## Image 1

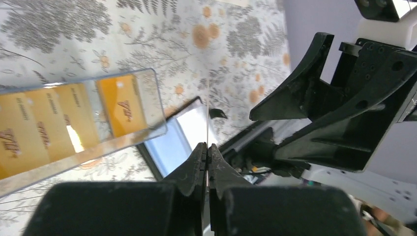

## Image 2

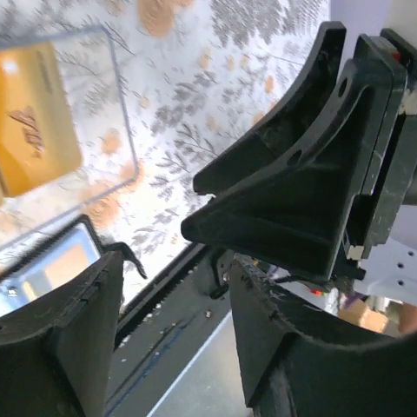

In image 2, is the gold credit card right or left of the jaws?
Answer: left
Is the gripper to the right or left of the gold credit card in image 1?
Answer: right
